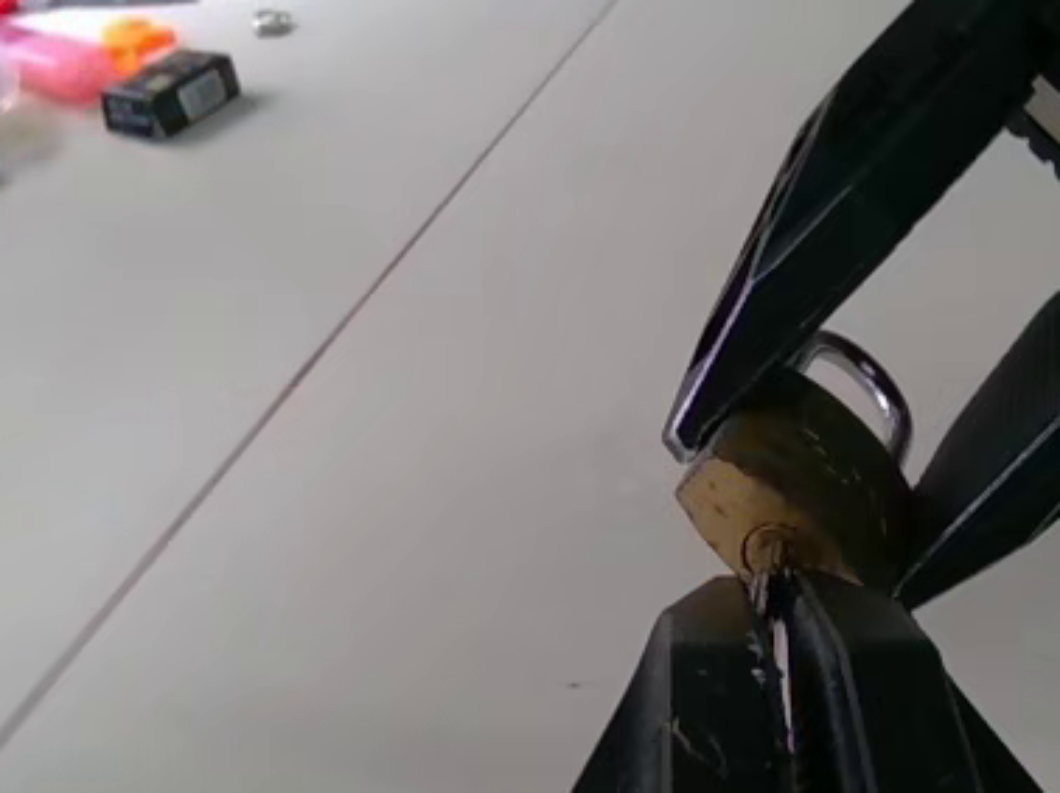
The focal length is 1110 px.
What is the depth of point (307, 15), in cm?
49.6
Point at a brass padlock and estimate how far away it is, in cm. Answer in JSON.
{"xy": [795, 488], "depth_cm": 10.8}
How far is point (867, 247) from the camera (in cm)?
11.5
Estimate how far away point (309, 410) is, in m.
0.283
